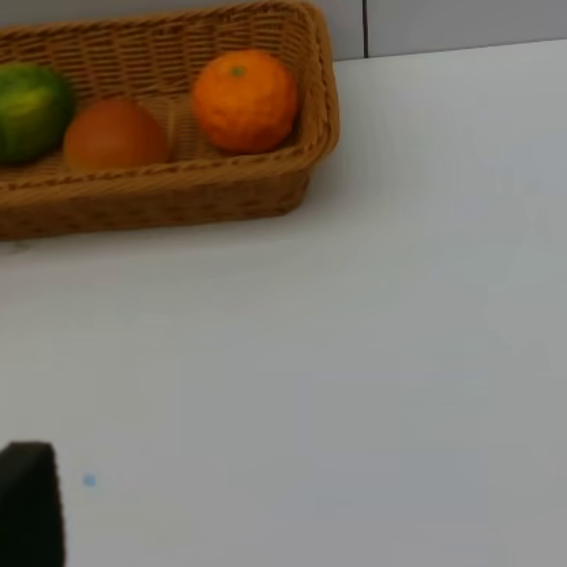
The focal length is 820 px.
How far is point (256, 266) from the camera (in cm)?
54.1
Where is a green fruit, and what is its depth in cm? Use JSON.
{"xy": [10, 109], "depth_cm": 56.9}
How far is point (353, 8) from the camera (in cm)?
67.3
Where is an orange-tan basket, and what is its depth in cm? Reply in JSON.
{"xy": [123, 199], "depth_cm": 52.9}
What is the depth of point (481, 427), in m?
0.44
